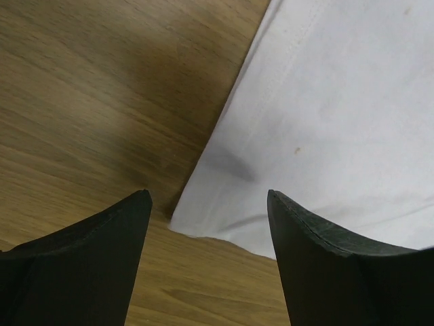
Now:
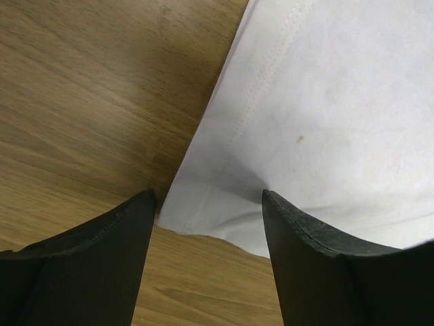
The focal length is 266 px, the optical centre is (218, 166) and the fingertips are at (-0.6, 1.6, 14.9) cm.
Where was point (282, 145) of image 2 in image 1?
[281, 155]
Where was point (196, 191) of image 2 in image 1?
[205, 197]
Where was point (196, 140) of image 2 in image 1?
[207, 150]
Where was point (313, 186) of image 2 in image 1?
[308, 191]
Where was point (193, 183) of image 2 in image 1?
[203, 190]
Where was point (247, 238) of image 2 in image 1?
[249, 240]
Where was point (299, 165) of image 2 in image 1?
[296, 173]
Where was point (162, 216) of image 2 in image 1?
[173, 220]
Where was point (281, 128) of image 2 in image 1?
[281, 141]
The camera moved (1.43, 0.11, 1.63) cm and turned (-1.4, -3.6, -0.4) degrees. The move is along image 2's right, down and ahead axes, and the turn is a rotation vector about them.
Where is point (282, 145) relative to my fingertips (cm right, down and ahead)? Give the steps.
Same point in image 1: (281, 155)
Lens distortion: small
Without the rotation = (281, 155) rotated by (1.4, 3.6, 0.4) degrees = (299, 149)
Shift in x = 299 - 282 = 17 px
Pixels from centre = 299 - 218 = 81 px
Depth = (focal length × move right - pixels from centre × move ahead) / shift = (266 × 1.43 - 81 × 1.63) / 17 = (380.38 - 132.03) / 17 = 248.35 / 17 = 14.6 cm
Right of the camera = (x - centre x) × depth / focal length = (282 - 218) × 14.6 / 266 = 3.5 cm
Down from the camera = (y - centre y) × depth / focal length = (145 - 166) × 14.6 / 266 = -1.2 cm
From the fingertips = (right, down, depth) - fingertips = (3.5, -1.2, 14.6) - (-0.6, 1.6, 14.9) = (4.1, -2.8, -0.3) cm
Would closing now pinch that exact spot? no
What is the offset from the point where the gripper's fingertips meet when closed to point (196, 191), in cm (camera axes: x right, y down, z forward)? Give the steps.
Same point in image 1: (205, 197)
Lens distortion: small
Without the rotation = (205, 197) rotated by (1.4, 3.6, 0.4) degrees = (222, 190)
Shift in x = 222 - 196 = 26 px
Pixels from centre = 222 - 218 = 4 px
Depth = (focal length × move right - pixels from centre × move ahead) / shift = (266 × 1.43 - 4 × 1.63) / 26 = (380.38 - 6.52) / 26 = 373.86 / 26 = 14.4 cm
Right of the camera = (x - centre x) × depth / focal length = (196 - 218) × 14.4 / 266 = -1.2 cm
Down from the camera = (y - centre y) × depth / focal length = (191 - 166) × 14.4 / 266 = 1.4 cm
From the fingertips = (right, down, depth) - fingertips = (-1.2, 1.4, 14.4) - (-0.6, 1.6, 14.9) = (-0.6, -0.2, -0.5) cm
Would closing now pinch that exact spot? yes
